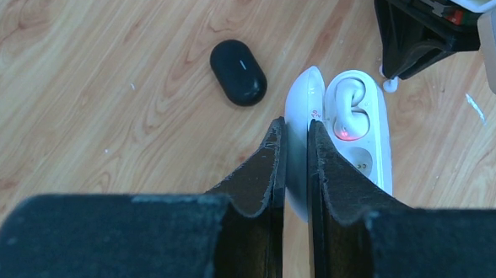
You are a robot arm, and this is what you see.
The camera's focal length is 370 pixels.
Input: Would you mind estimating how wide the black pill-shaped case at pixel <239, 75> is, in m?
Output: 0.039 metres
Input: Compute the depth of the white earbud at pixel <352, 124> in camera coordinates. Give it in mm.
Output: 149 millimetres
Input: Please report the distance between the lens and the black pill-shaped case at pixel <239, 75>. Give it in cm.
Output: 32.8 centimetres
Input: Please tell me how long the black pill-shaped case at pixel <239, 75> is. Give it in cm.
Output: 6.6 centimetres
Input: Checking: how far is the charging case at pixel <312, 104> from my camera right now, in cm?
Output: 14.5 centimetres
